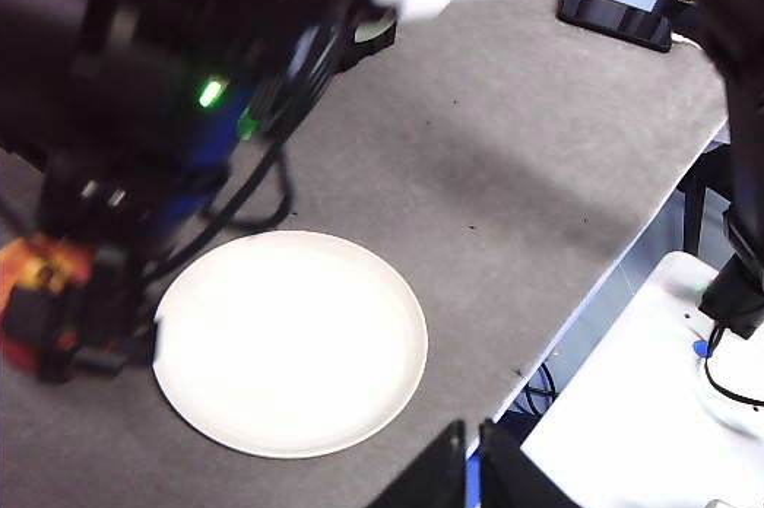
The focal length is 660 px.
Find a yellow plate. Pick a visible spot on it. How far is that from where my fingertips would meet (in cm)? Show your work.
Where the fingertips would meet: at (472, 441), depth ≈ 13.3 cm
Yellow plate: at (291, 345), depth ≈ 51.2 cm
Ahead = object depth − fingertip depth = 51.2 − 13.3 = 37.9 cm
Right of the fingertips ≈ -13.9 cm
Down from the fingertips ≈ 0.2 cm
Total distance = √(ahead² + right² + down²) = √(37.9² + (-13.9)² + 0.2²) = 40.4 cm
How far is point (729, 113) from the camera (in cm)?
43.2
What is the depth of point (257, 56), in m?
0.266
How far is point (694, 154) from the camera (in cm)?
77.5
